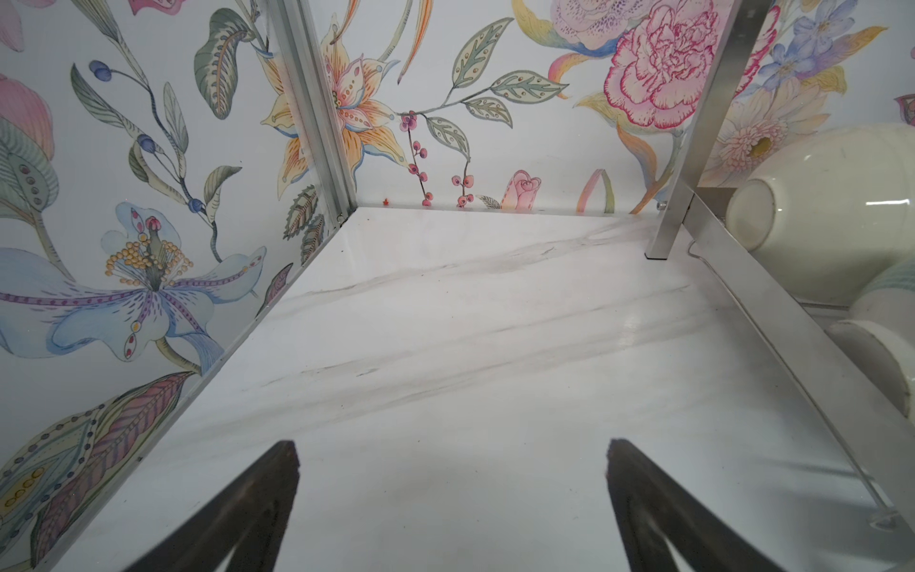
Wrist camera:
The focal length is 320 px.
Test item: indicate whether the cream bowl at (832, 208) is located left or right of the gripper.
right

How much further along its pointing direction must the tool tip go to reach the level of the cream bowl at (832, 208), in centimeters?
12.5

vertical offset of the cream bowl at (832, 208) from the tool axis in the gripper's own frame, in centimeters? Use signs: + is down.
-3.6

